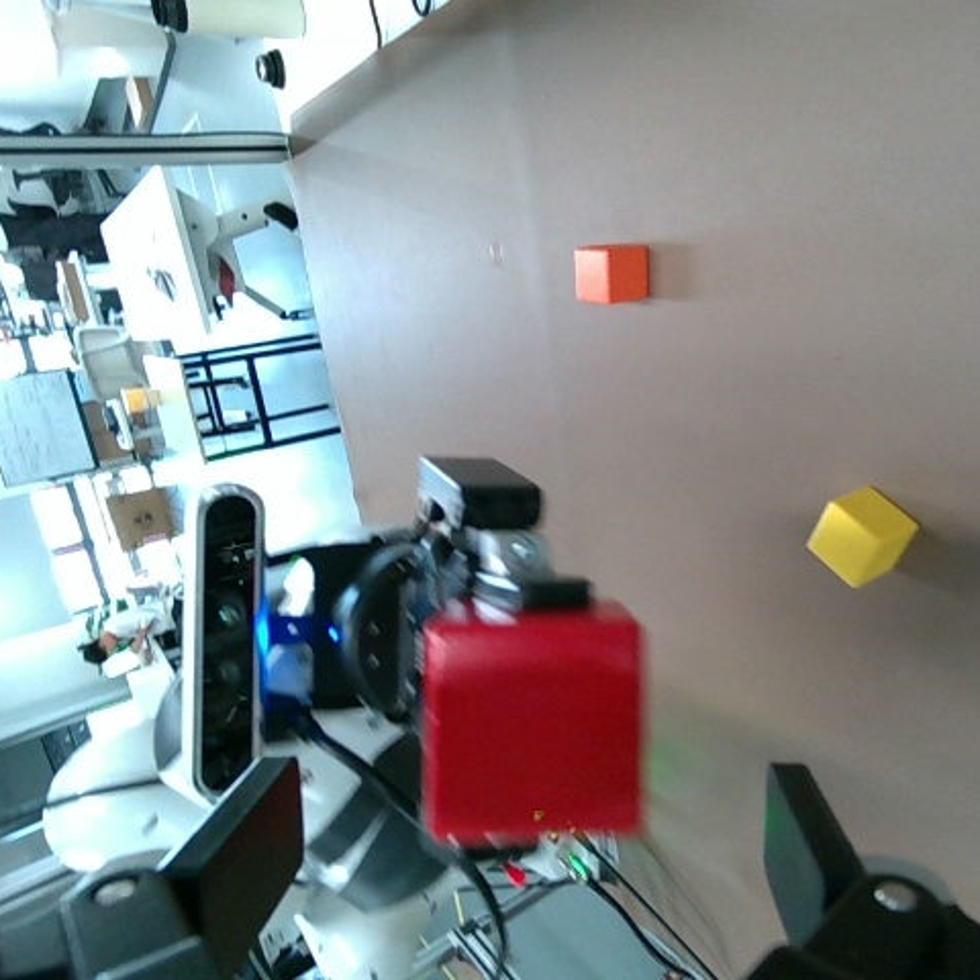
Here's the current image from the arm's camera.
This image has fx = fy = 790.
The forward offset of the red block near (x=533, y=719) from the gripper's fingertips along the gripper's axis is 0.8 cm.
